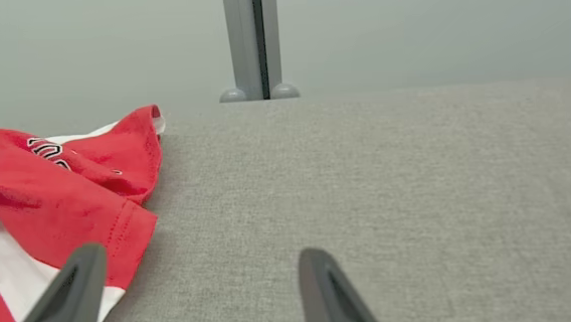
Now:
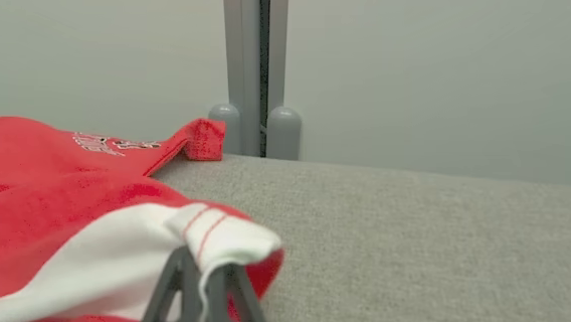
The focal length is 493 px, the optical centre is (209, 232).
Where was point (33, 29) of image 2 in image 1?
[65, 52]
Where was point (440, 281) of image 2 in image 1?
[422, 132]
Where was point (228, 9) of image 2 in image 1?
[228, 10]
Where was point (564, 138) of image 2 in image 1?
[519, 74]
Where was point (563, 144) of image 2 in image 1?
[519, 79]
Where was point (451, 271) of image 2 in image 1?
[429, 126]
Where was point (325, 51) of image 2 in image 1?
[311, 33]
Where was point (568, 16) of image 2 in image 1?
out of view
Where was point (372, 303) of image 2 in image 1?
[377, 149]
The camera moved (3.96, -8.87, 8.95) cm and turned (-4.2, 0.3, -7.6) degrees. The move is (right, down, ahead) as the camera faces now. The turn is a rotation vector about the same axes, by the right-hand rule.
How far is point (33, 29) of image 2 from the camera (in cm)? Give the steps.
In image 1: (65, 52)
Lens distortion: small
Corrected for the turn = (65, 52) rotated by (4.2, -0.3, 7.6) degrees = (86, -9)
Shift in x = 86 - 33 = 53 px
Pixels from centre = 86 - 209 = -123 px
Depth = (focal length * move right - pixels from centre * move ahead) / shift = (493 * 3.96 - (-123) * 8.95) / 53 = (1952.28 - (-1100.85)) / 53 = 3053.13 / 53 = 57.6 cm
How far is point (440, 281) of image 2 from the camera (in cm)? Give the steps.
In image 1: (422, 132)
Lens distortion: small
Corrected for the turn = (422, 132) rotated by (4.2, -0.3, 7.6) degrees = (436, 124)
Shift in y = 124 - 281 = -157 px
Pixels from centre = 124 - 232 = -108 px
Depth = (focal length * move down - pixels from centre * move ahead) / shift = (493 * (-8.87) - (-108) * 8.95) / (-157) = (-4372.91 - (-966.6)) / (-157) = -3406.31 / (-157) = 21.7 cm
